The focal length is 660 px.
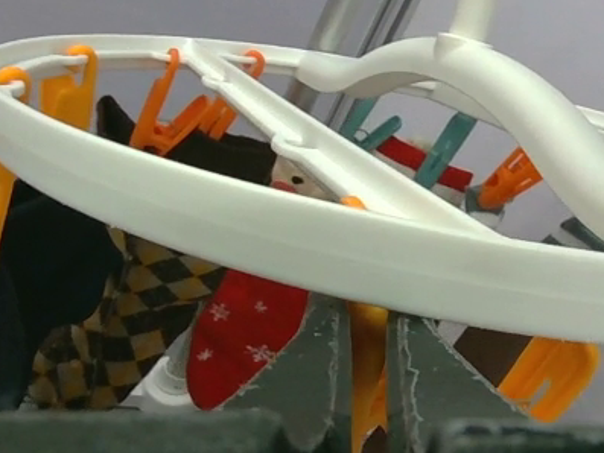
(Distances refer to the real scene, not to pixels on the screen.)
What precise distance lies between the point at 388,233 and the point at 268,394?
0.039 m

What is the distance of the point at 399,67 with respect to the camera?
0.877ft

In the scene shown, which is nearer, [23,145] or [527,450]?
[527,450]

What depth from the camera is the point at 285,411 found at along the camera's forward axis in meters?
0.078

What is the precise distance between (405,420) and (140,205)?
0.073 m

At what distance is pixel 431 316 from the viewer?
0.114 m

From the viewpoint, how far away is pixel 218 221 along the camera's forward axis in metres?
0.122

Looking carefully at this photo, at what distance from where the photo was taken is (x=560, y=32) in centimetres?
56.2

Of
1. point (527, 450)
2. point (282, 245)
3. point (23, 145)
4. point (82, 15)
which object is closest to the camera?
point (527, 450)

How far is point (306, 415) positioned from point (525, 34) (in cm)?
60.4

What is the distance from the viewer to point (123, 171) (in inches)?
5.09

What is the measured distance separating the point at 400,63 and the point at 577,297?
0.176 meters

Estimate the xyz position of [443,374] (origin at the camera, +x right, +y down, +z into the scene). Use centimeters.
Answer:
(2.0, 2.0, 8.9)

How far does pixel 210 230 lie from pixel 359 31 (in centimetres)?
73.4

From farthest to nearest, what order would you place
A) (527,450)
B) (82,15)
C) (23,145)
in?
(82,15)
(23,145)
(527,450)

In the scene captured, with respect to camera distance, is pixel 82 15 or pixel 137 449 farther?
pixel 82 15

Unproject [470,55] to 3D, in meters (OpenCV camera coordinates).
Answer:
(0.062, -0.063, 0.234)

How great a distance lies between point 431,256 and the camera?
11.1cm

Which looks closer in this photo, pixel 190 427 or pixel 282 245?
pixel 190 427

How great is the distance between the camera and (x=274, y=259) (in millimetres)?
119

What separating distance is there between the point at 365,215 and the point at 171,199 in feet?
0.121

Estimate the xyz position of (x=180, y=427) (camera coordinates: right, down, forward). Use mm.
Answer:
(-6, 11, 35)

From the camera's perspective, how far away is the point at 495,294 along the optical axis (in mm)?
110
